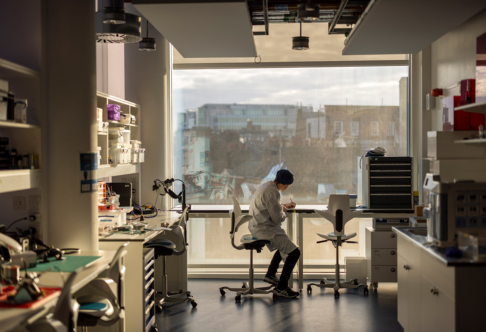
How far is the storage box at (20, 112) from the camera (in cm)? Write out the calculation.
Opposite edges: (21, 98), (20, 122)
Physical size: about 16.3 cm
Size in pixels = sqrt((21 - 20)^2 + (122 - 98)^2) = 24 px
Focal length: about 390 px
Distance from the camera = focal length * physical size / size in pixels = 390 * 16.3 / 24 = 264.9 cm
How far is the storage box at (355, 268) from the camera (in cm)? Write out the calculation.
Opposite edges: (358, 256), (359, 283)
Physical size: about 33.4 cm
Size in pixels = sqrt((359 - 358)^2 + (283 - 256)^2) = 27 px
Distance from the camera = focal length * physical size / size in pixels = 390 * 33.4 / 27 = 482.4 cm
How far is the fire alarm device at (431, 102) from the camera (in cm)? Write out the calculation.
Opposite edges: (430, 92), (430, 109)
Physical size: about 21.2 cm
Size in pixels = 109 - 92 = 17 px
Distance from the camera = focal length * physical size / size in pixels = 390 * 21.2 / 17 = 486.4 cm
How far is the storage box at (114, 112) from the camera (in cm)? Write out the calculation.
Opposite edges: (113, 104), (113, 120)
Physical size: about 16.4 cm
Size in pixels = 120 - 104 = 16 px
Distance from the camera = focal length * physical size / size in pixels = 390 * 16.4 / 16 = 399.7 cm
